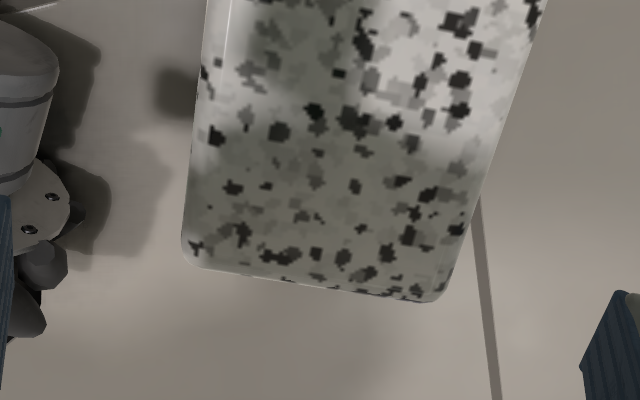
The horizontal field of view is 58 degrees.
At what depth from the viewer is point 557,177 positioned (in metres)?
0.29

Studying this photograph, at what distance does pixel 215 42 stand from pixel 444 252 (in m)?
0.09

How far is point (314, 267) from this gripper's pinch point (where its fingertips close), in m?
0.04

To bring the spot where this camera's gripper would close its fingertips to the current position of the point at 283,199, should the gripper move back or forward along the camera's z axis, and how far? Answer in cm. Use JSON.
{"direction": "forward", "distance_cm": 3.6}

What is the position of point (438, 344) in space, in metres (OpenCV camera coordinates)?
(0.068, 0.083, 0.329)

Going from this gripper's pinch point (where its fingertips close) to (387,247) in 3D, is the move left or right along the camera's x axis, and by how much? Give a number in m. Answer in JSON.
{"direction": "right", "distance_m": 0.020}

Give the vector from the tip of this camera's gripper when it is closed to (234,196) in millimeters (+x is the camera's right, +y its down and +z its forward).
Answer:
(-24, -20, 35)

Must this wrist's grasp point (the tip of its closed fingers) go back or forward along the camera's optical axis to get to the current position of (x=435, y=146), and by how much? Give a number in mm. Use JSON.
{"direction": "forward", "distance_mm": 30}

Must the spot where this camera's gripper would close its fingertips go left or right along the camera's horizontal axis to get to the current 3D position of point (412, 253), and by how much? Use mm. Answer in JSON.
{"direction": "right", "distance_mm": 28}

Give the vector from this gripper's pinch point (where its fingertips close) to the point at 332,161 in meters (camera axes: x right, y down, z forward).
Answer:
(0.004, -0.030, 0.031)

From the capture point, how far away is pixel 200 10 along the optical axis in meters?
0.25

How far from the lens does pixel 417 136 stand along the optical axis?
154mm

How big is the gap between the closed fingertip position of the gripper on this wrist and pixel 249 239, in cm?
4.6

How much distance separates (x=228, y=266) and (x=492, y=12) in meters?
0.10

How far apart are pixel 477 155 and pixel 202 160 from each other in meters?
0.07

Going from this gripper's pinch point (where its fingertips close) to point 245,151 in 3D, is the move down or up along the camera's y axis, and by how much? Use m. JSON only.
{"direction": "up", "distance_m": 0.032}

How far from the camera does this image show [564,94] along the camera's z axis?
268mm

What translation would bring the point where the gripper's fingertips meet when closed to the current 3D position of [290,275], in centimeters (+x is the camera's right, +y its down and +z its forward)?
(-0.9, 0.4, 4.7)

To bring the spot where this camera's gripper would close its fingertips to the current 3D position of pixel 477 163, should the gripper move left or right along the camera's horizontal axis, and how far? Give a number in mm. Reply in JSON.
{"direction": "right", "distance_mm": 44}

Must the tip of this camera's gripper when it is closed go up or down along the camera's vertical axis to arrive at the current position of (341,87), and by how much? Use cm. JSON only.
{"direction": "up", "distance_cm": 4.8}
